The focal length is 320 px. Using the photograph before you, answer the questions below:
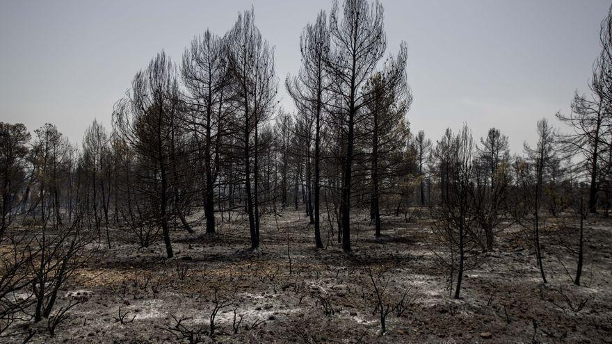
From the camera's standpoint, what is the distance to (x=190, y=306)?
634cm

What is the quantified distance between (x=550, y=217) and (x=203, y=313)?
22594 millimetres

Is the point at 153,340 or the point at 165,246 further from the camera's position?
the point at 165,246

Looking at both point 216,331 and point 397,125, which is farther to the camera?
point 397,125

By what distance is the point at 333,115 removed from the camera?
40.7 feet

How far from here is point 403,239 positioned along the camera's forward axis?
53.9ft

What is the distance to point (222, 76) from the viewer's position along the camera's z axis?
14523 mm

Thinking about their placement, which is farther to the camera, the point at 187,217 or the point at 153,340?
the point at 187,217

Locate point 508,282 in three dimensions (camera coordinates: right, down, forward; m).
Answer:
(5.48, 3.00, 8.61)

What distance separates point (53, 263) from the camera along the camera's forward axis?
10.1 m

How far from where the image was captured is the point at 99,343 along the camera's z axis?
4746 millimetres

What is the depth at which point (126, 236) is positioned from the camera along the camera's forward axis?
17.2 meters

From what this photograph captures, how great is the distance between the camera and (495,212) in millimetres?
12000

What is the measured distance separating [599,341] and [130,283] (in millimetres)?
9888

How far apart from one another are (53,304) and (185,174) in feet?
25.3

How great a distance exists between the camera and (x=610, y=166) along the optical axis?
1034 cm

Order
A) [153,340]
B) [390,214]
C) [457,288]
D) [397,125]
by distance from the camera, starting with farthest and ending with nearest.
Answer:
[390,214] → [397,125] → [457,288] → [153,340]

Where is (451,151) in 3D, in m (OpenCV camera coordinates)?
(12.65, -1.75, 27.53)

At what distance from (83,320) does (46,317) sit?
0.59m

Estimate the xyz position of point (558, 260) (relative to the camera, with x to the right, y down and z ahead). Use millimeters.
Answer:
(8620, 3020, 10844)

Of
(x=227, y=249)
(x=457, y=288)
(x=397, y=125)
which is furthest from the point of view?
(x=397, y=125)

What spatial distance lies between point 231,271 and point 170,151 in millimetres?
7076

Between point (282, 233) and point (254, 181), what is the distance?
6.58 meters
